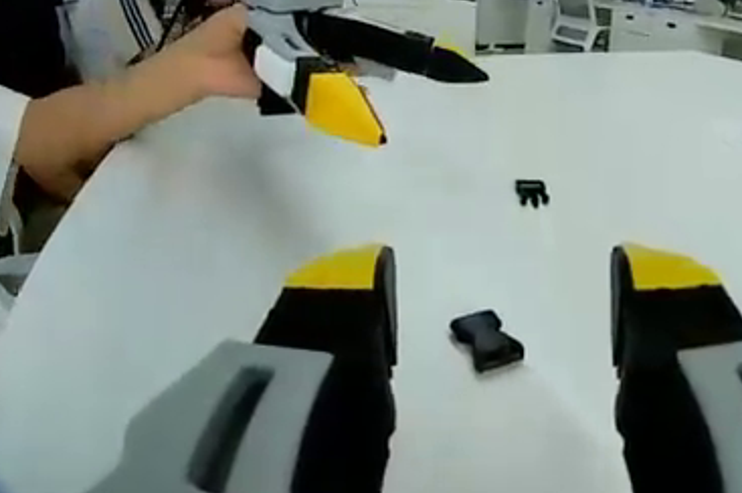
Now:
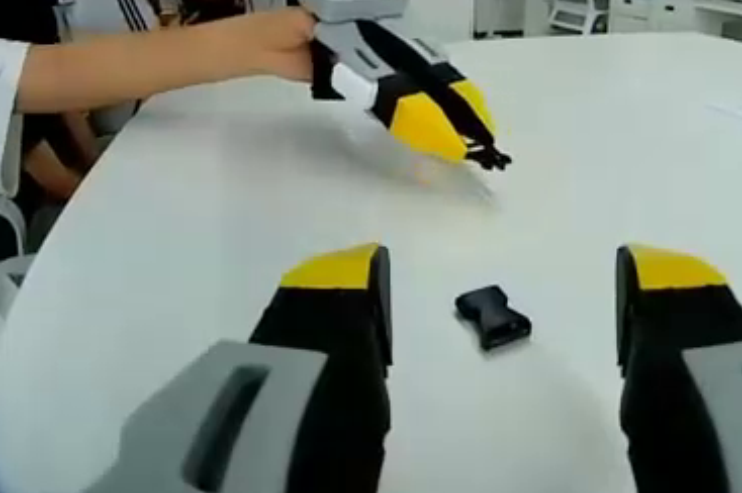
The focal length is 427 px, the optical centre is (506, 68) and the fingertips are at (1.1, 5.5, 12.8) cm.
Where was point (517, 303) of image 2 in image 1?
[509, 329]
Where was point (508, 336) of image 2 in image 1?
[501, 360]
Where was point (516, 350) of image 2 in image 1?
[509, 373]
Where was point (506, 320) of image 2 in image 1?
[499, 344]
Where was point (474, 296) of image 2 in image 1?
[468, 319]
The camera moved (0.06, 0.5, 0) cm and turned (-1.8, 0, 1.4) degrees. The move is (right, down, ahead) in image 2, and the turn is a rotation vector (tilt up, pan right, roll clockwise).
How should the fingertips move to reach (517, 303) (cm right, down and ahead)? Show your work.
In image 1: (509, 329)
Lens distortion: too large to triangulate
Depth by eye ≈ 17.1 cm
Right of the camera ≈ 0.5 cm
Down from the camera ≈ 10.6 cm
From the fingertips = (right, down, depth) - fingertips = (0.5, 10.6, 17.1) - (1.1, 5.5, 12.8) = (-0.6, 5.1, 4.3) cm
Would the fingertips close on that exact spot? no
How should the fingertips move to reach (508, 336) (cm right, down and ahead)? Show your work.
In image 1: (501, 360)
Lens distortion: too large to triangulate
Depth by eye ≈ 14.3 cm
Right of the camera ≈ 0.1 cm
Down from the camera ≈ 10.5 cm
From the fingertips = (right, down, depth) - fingertips = (0.1, 10.5, 14.3) - (1.1, 5.5, 12.8) = (-1.0, 5.0, 1.5) cm
Would the fingertips close on that exact spot? no
